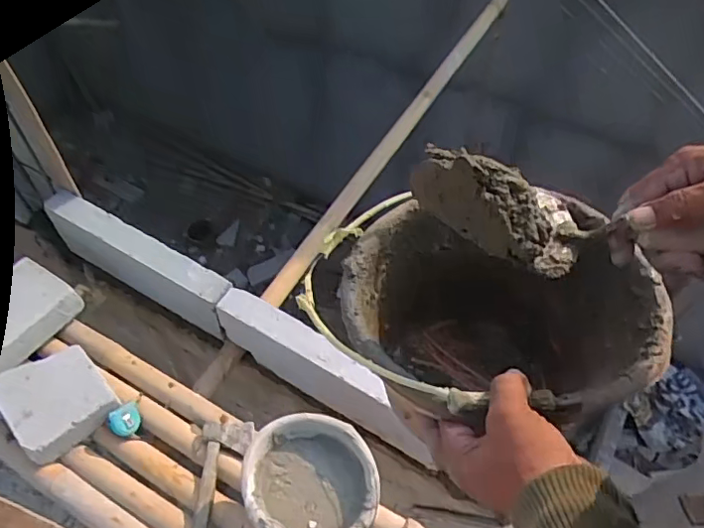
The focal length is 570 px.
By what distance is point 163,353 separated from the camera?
1.928 metres

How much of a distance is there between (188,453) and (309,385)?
315 millimetres

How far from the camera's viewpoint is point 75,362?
1306 millimetres

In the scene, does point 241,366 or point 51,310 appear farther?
point 241,366

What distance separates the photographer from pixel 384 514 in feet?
3.939

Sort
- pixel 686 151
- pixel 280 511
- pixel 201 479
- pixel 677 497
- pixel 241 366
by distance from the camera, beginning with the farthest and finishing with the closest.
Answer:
pixel 241 366 → pixel 201 479 → pixel 280 511 → pixel 677 497 → pixel 686 151

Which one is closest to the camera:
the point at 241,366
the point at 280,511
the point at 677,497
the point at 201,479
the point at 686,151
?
the point at 686,151

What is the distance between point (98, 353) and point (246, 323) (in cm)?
39.2

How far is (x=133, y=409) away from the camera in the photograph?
4.208ft

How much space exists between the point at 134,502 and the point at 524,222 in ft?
3.715

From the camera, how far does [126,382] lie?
137.3cm

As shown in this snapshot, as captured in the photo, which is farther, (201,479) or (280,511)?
(201,479)

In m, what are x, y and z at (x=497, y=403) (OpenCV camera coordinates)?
(0.101, 0.096, 0.394)

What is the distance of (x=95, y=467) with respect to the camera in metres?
1.247

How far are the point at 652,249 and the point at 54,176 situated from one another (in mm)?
1489

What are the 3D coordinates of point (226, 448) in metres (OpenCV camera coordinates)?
(-0.278, 0.409, 1.271)

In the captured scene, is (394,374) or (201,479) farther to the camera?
(201,479)

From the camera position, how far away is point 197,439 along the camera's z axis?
4.196ft

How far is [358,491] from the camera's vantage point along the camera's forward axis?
1.144m

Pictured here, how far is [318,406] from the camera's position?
1.448 metres

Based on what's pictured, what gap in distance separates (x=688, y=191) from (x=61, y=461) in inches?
51.02

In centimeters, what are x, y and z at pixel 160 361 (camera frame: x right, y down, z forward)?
(-65.4, 33.4, 195.5)

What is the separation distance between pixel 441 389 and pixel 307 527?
2.617 feet
